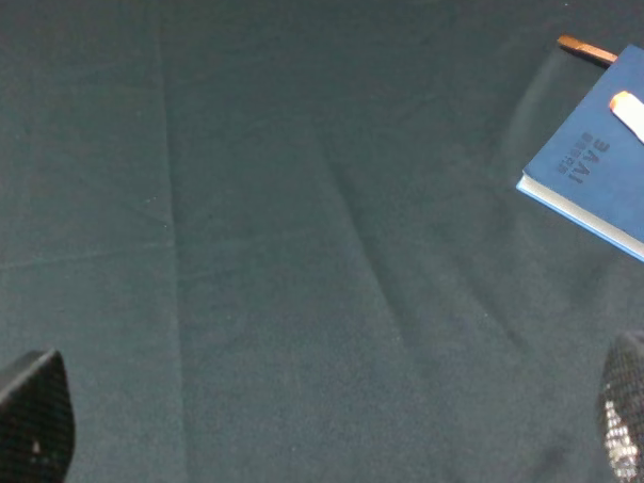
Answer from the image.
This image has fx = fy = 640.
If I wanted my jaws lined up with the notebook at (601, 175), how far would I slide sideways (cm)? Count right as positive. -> 19.0
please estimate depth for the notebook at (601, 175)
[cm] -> 42.6
